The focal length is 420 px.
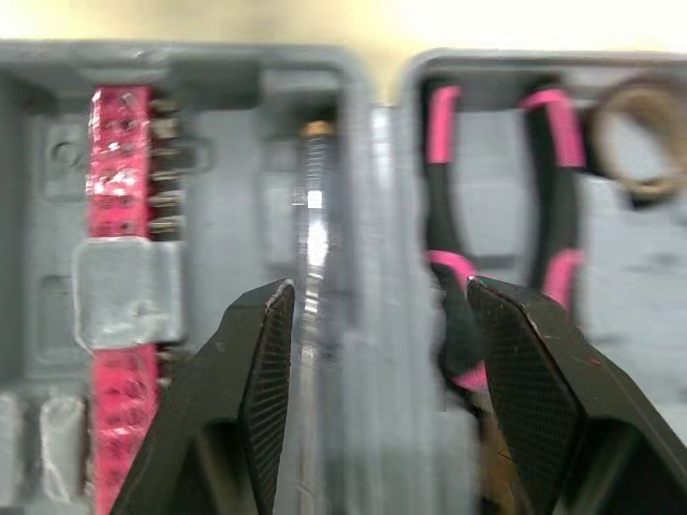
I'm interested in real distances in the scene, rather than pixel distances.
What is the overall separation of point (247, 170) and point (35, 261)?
68mm

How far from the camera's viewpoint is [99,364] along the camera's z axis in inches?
4.46

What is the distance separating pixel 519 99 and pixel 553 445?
0.381 ft

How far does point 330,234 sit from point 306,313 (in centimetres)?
2.5

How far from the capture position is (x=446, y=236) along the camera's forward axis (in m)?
0.128

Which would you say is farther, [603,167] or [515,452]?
[603,167]

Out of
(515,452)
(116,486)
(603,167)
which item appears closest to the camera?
(515,452)

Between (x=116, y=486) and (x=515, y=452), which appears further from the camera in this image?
(x=116, y=486)

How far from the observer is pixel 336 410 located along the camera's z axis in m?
0.123

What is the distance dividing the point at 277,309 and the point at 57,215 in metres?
0.084

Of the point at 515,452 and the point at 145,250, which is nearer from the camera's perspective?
the point at 515,452

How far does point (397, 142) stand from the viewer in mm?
130

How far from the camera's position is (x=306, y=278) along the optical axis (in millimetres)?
130

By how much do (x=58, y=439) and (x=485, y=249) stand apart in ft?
0.446

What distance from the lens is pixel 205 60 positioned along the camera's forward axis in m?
0.121

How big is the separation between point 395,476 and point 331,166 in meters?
0.094

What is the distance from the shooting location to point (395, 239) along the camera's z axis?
0.126 m

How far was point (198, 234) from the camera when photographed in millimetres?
130

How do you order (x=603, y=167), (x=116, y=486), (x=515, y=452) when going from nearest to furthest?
(x=515, y=452) < (x=116, y=486) < (x=603, y=167)

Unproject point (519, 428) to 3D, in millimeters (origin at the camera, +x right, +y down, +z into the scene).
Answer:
(31, 31, 75)

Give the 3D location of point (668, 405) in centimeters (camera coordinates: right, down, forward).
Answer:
(10.2, 4.7, 13.2)

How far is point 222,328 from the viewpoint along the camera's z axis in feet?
0.244

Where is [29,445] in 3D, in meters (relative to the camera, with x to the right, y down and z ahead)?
(-0.088, 0.053, 0.116)
